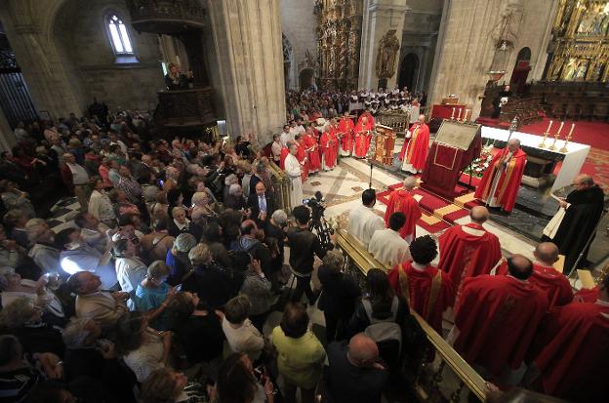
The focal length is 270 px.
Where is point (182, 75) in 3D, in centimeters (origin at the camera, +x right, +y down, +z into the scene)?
(-394, -408, 868)

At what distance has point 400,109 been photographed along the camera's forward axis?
46.6ft

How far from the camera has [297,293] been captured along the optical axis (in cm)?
367

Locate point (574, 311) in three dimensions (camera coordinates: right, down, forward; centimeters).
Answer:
(213, 87, 211)

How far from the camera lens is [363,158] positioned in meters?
10.4

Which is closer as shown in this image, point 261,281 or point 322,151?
point 261,281

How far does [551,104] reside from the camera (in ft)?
49.6

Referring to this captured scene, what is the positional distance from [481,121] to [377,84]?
5.97m

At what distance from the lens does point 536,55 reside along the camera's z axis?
1677 centimetres

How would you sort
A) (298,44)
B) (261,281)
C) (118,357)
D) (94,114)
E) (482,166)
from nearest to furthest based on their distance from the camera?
(118,357), (261,281), (482,166), (94,114), (298,44)

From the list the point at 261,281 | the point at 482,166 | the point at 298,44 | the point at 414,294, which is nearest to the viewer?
the point at 414,294

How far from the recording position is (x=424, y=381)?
2.54 meters

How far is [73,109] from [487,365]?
18361mm

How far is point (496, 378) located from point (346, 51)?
62.1ft

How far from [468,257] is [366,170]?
20.0 ft

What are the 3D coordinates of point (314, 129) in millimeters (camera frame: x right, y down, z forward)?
(355, -2504, 9289)

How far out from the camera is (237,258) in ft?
9.65

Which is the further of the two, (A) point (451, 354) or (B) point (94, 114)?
(B) point (94, 114)

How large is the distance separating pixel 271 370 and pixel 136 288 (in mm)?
1713

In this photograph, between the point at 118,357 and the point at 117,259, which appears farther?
the point at 117,259

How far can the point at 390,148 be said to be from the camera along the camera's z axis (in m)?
9.05

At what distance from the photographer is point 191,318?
2.41 meters

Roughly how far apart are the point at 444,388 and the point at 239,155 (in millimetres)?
6302
